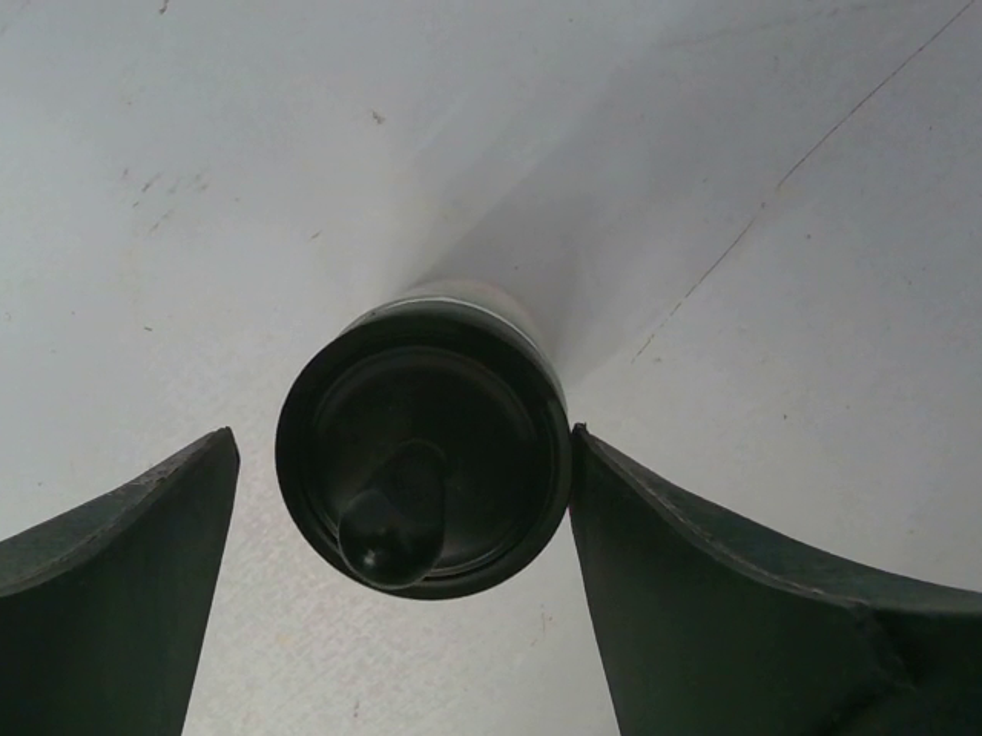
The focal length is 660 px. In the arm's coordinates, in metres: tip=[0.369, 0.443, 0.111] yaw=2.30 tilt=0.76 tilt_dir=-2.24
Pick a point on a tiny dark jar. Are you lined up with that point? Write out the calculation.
Tiny dark jar: pixel (425, 448)
Spot straight below the gripper: (398, 442)
Offset right in the picture ≈ 0.008 m
Offset up in the picture ≈ 0.005 m
Picture right, in the arm's axes = (cos(yaw), sin(yaw)) = (cos(2.30), sin(2.30)) = (-0.666, 0.746)
Picture up, in the arm's axes = (-sin(yaw), cos(yaw)) = (-0.746, -0.666)
Move = offset right * picture right + offset up * picture up = 0.008 * (-0.666, 0.746) + 0.005 * (-0.746, -0.666) = (-0.009, 0.003) m
New position = tip + move = (0.369, 0.443) + (-0.009, 0.003) = (0.360, 0.446) m
Length of the move = sqrt((-0.009)^2 + 0.003^2) = 0.009 m
Lined up (within 0.02 m)? 0.009 < 0.02, so yes
